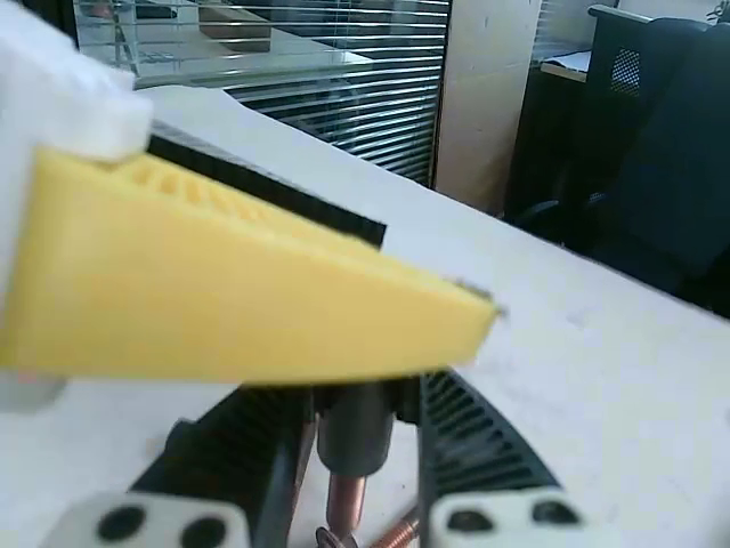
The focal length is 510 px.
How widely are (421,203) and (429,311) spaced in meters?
0.408

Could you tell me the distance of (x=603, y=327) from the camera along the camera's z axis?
369 millimetres

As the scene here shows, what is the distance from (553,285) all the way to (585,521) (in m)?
0.350

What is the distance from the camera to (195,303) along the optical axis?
0.067m

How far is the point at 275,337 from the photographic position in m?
0.075

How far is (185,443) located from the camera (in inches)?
3.66

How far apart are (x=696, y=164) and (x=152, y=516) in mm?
673

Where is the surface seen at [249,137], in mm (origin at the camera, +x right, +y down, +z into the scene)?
(-140, -152, 573)

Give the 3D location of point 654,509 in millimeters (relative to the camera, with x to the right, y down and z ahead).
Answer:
(137, 116, 253)

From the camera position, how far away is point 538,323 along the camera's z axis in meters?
0.361

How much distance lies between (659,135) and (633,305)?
0.317 metres

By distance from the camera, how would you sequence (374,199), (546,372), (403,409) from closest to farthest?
(403,409) < (546,372) < (374,199)

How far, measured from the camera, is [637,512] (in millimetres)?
250

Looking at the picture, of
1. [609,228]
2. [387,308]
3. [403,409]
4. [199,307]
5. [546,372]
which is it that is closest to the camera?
[199,307]

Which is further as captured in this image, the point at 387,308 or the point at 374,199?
the point at 374,199

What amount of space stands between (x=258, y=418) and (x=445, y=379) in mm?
41

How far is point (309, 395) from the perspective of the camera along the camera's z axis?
12.0cm

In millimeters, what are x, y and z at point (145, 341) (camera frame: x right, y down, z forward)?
(-29, 9, 65)

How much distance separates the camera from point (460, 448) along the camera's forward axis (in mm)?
93

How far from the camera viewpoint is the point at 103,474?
227 millimetres

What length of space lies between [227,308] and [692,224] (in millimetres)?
683

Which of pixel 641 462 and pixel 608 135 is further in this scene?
pixel 608 135

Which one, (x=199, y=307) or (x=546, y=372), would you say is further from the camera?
(x=546, y=372)
